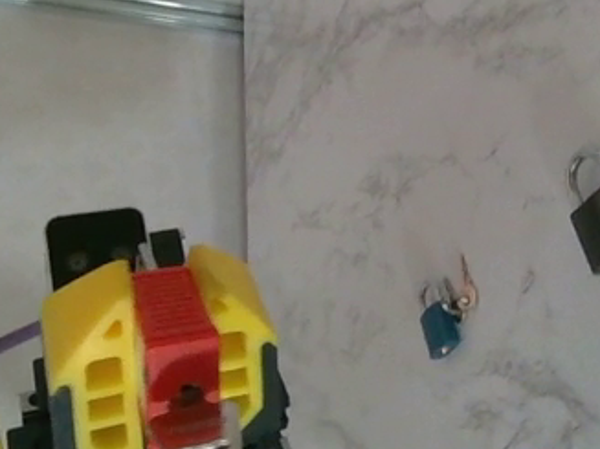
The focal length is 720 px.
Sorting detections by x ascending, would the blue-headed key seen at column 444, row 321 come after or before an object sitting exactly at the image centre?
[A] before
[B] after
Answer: B
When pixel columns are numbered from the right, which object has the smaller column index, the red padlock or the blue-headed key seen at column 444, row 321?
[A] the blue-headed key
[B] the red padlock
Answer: A
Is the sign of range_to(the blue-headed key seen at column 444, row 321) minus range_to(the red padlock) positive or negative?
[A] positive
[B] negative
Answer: A
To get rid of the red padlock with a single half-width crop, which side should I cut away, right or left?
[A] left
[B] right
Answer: A
